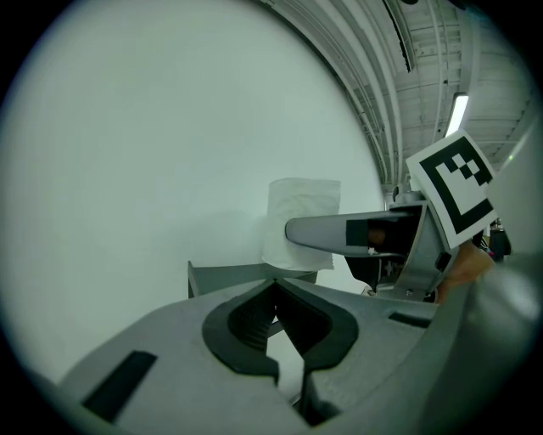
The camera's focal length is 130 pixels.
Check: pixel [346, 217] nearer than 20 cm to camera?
Yep
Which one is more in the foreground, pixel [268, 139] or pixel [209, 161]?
pixel [209, 161]
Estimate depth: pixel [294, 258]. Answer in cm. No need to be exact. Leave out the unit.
13
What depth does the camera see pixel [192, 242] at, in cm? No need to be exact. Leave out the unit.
15
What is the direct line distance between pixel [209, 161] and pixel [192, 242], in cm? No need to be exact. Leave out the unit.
12
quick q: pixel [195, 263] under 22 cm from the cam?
Yep
